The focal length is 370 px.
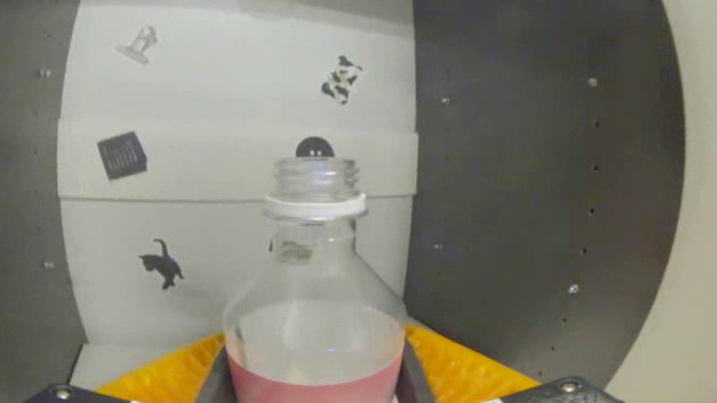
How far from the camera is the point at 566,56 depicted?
21.6cm

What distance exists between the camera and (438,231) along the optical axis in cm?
37.3

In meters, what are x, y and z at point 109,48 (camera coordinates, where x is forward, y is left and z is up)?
(0.237, 0.222, 0.149)

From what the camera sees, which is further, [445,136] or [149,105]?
[445,136]

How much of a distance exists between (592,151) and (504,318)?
175mm

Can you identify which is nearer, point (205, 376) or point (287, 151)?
point (205, 376)

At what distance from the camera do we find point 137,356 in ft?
0.889

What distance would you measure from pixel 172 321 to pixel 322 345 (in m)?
0.279

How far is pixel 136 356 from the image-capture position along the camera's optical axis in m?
0.271

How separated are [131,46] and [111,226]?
0.616 feet

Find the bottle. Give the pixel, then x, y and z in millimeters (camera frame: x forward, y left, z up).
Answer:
[315,355], at (98, 11, -53)

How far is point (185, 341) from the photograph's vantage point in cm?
31.3

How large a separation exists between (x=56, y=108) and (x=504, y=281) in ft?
1.385

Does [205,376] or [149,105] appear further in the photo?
[149,105]

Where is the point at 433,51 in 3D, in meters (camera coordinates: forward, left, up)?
(0.354, -0.087, 0.181)

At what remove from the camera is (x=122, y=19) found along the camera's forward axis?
23.6cm

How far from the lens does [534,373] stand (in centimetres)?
25.0

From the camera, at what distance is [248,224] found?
1.054ft
